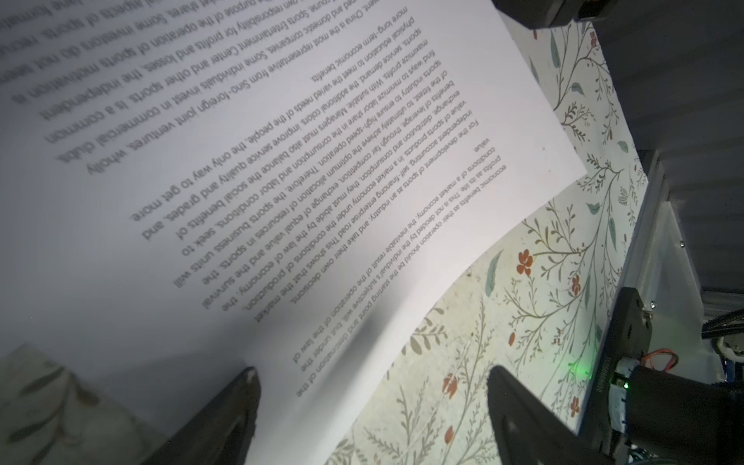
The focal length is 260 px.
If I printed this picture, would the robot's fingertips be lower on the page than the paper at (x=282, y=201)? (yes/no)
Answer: Yes
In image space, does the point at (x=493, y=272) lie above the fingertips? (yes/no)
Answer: Yes
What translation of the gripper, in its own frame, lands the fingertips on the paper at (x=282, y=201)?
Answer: 3.5 centimeters left / 5.1 centimeters up / 3.9 centimeters forward
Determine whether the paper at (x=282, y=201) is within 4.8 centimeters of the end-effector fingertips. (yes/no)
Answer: No
